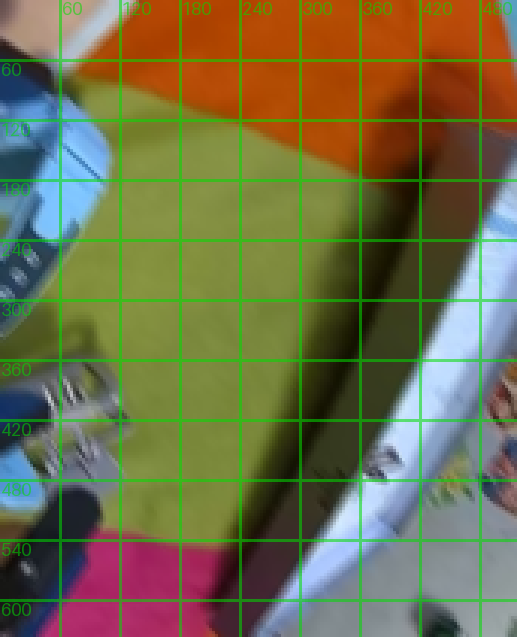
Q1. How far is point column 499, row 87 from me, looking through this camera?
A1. roughly 278 mm

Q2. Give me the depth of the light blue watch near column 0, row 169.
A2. roughly 127 mm

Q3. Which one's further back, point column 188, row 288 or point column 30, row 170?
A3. point column 188, row 288

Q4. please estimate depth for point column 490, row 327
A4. roughly 440 mm

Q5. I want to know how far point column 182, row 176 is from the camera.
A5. roughly 193 mm

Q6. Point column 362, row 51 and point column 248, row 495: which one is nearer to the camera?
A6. point column 362, row 51

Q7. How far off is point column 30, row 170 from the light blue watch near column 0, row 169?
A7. roughly 9 mm

